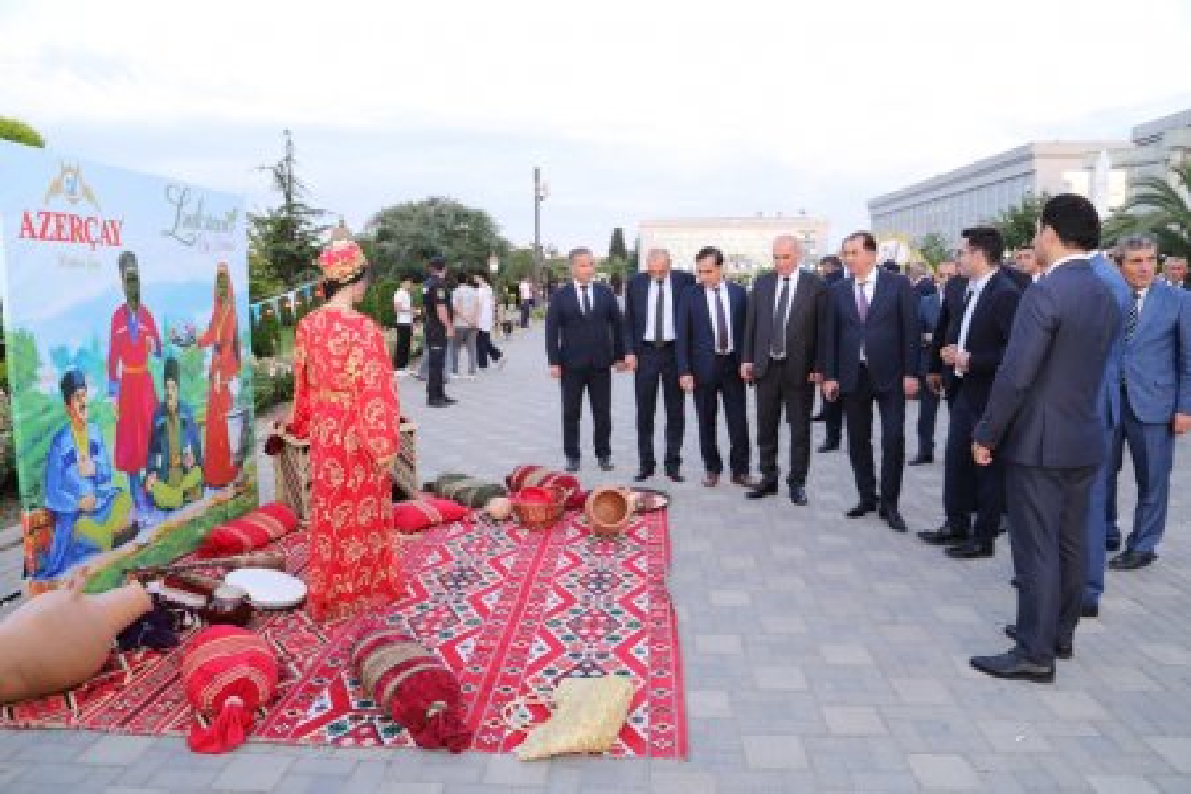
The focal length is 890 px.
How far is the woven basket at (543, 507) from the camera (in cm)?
573.0
